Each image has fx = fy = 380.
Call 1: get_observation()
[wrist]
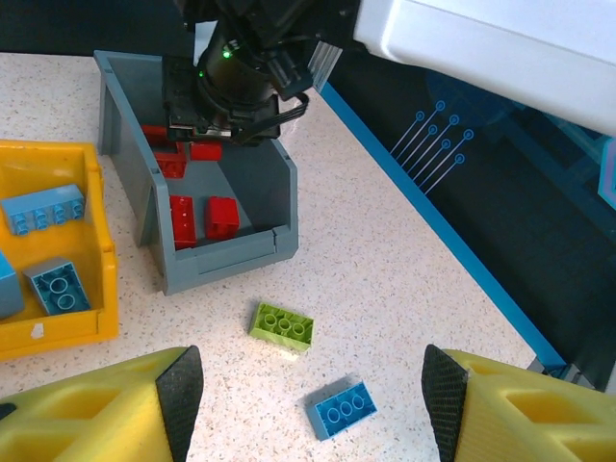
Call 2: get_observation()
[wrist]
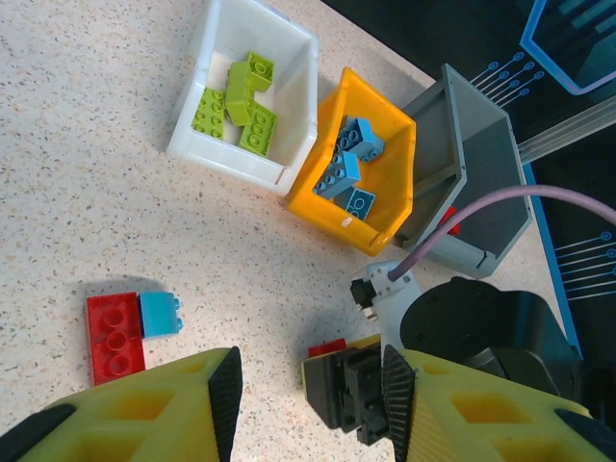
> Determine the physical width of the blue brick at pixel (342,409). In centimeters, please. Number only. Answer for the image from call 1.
3.3
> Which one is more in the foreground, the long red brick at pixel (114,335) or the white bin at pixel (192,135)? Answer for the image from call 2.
long red brick
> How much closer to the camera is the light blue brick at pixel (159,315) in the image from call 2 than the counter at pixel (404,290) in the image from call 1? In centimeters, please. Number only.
26.1
